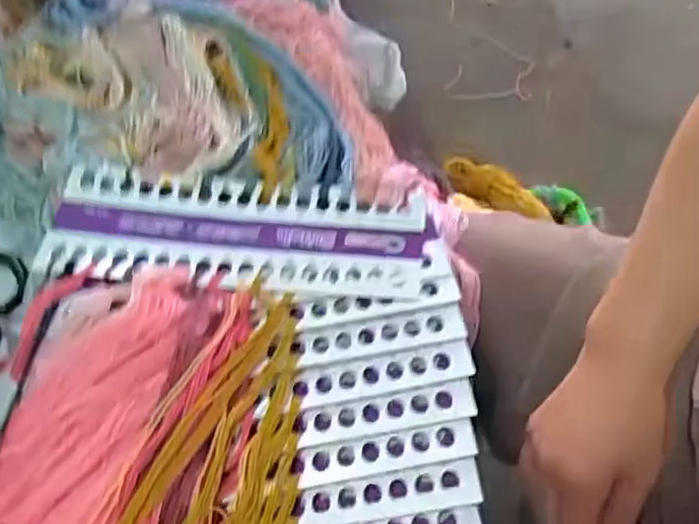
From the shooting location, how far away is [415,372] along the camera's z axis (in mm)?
352

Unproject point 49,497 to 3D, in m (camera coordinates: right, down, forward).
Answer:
(-0.151, 0.118, 0.319)

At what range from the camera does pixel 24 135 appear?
47.7 cm

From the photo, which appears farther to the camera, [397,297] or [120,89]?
[120,89]

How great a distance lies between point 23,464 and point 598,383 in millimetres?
327

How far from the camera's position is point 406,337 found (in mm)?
362

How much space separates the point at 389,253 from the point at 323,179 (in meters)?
0.075

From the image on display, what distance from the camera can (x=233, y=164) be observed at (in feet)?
1.439

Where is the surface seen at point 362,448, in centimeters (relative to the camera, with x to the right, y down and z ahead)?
(0.7, 10.0, 33.7)

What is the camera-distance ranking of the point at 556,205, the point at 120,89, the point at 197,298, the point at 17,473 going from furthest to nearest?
the point at 556,205 → the point at 120,89 → the point at 197,298 → the point at 17,473

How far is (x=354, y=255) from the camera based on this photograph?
0.394 m

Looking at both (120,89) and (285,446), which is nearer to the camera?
(285,446)

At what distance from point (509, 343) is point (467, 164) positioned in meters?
0.616

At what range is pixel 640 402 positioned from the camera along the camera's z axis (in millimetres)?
370

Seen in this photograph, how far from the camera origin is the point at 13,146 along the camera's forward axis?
0.487 metres

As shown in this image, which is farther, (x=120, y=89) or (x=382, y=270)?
(x=120, y=89)

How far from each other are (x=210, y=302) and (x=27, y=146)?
0.226 metres

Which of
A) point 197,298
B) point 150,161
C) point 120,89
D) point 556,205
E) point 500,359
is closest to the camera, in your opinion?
point 197,298

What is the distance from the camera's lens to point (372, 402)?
349 mm

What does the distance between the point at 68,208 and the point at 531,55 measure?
1.365 m

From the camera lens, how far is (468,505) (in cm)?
31.4

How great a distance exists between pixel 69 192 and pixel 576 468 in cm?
36.9

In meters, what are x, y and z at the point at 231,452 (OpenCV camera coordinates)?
(-0.064, 0.103, 0.342)
